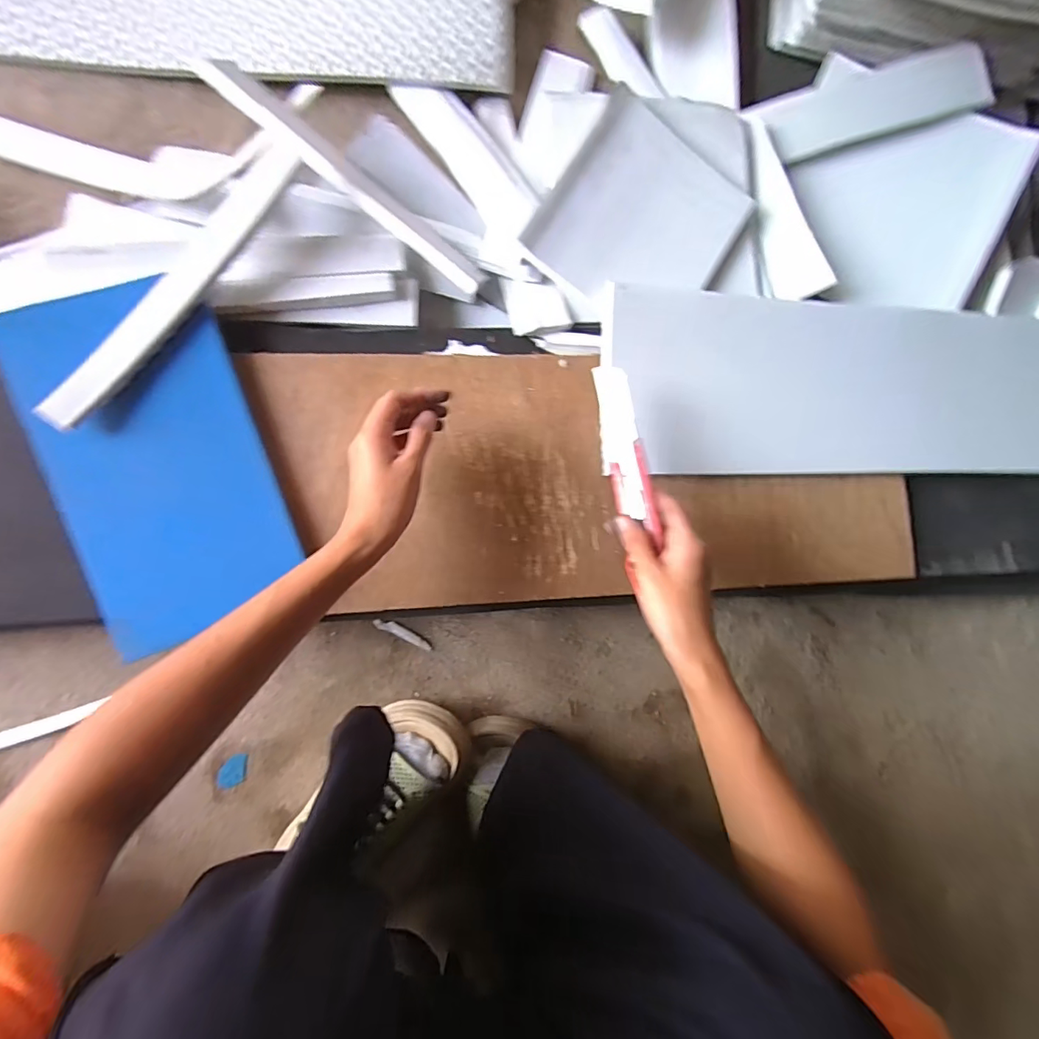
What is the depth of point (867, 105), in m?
0.515
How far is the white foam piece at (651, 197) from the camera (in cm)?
46.6
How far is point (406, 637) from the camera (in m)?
0.520
